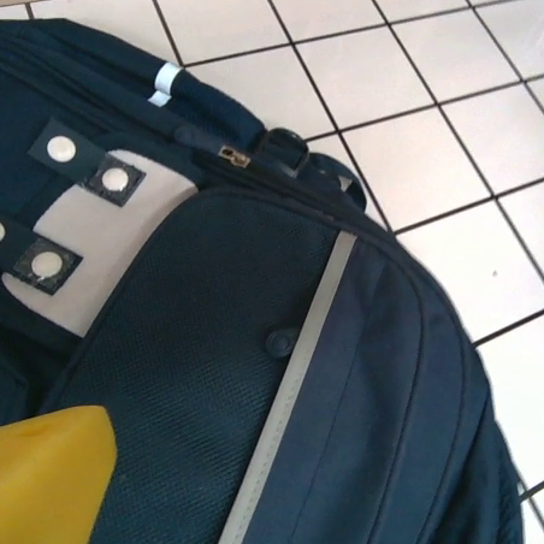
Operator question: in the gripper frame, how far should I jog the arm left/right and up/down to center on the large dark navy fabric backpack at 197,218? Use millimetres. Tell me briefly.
Shift 72 millimeters to the left and 23 millimeters down.

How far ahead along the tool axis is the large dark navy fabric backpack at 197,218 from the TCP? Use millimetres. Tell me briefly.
Approx. 171 millimeters.

